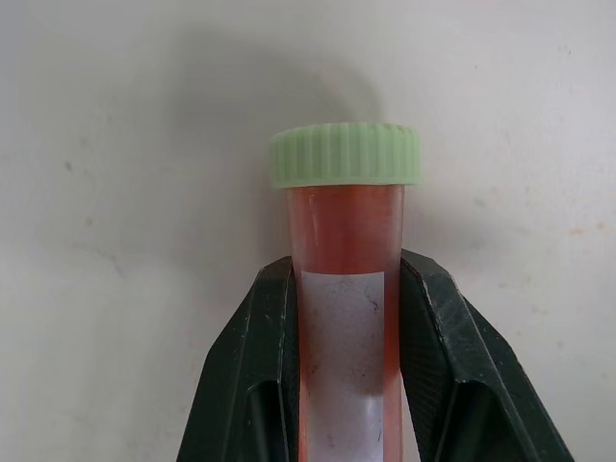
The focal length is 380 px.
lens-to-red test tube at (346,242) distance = 8 cm
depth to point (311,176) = 8 cm
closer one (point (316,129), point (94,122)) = Point (316,129)
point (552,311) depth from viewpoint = 11 cm
